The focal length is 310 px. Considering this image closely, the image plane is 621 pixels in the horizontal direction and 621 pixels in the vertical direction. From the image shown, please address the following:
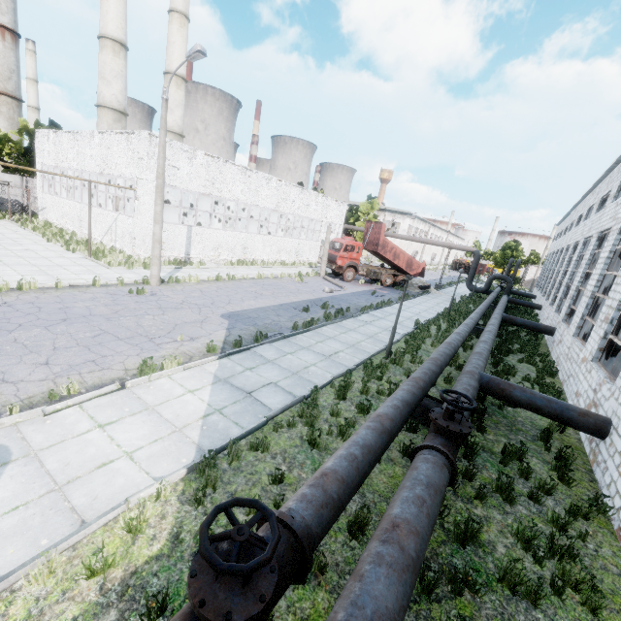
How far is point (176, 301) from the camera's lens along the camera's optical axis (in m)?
14.2

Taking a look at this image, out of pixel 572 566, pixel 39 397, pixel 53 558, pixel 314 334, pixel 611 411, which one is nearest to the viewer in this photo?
pixel 53 558

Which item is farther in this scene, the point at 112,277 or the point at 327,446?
the point at 112,277

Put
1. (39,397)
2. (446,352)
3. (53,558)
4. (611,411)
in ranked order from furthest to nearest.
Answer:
(446,352) → (611,411) → (39,397) → (53,558)

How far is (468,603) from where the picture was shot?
4.19m

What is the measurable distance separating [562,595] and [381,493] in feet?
8.86

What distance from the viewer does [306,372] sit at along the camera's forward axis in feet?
32.2

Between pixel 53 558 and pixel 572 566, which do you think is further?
pixel 572 566

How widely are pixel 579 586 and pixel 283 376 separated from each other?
6.99m

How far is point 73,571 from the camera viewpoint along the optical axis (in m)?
3.70

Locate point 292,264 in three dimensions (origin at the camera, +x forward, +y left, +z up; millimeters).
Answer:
(32438, 1875, 4815)

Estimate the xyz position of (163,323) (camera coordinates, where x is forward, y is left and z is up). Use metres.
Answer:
(11.44, 5.41, -0.48)

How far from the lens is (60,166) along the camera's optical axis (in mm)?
25766

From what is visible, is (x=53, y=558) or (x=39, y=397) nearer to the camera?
(x=53, y=558)

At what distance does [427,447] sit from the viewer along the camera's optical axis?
518 cm

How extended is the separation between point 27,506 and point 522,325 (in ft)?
75.9

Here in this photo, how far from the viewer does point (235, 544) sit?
2455 millimetres

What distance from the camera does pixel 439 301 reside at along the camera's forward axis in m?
28.3

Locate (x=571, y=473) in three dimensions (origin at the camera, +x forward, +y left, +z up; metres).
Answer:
(7.37, -6.18, -3.86)

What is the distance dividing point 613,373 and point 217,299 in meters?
16.2

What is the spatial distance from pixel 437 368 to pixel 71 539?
835 centimetres

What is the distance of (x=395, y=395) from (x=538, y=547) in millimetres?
3299

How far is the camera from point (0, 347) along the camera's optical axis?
7949 mm
